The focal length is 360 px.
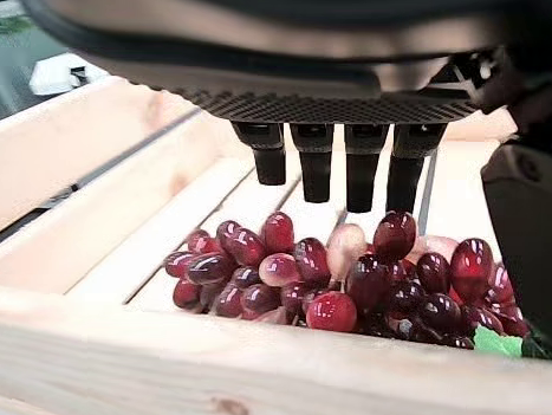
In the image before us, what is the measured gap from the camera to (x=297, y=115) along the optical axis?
0.085m

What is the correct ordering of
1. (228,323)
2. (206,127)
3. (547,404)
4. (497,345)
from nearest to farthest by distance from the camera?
(547,404) < (228,323) < (497,345) < (206,127)

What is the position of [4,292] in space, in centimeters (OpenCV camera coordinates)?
(-8.1, 2.6, 12.0)

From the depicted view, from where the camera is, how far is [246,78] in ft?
0.228

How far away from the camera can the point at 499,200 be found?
67mm

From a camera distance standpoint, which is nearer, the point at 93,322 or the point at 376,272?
the point at 93,322

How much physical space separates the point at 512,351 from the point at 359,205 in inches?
3.13

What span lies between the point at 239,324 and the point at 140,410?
0.147ft

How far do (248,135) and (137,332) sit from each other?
6.8 cm

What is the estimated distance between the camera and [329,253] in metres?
0.167

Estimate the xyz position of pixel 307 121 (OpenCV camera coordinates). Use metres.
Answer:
(0.008, -0.021, 0.088)

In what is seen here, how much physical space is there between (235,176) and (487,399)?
1.209 ft

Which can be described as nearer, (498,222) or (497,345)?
(498,222)

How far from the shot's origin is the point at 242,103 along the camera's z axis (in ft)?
0.276

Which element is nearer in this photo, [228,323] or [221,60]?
[221,60]

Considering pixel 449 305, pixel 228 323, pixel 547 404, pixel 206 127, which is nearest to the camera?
pixel 547 404

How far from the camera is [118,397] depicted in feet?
0.347

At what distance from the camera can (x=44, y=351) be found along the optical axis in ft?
0.356

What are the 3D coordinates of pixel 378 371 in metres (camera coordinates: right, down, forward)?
(0.021, 0.034, 0.071)

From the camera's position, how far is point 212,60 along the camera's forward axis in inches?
2.61

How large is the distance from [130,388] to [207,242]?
5.19 inches

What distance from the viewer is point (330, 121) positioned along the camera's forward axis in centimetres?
8.6
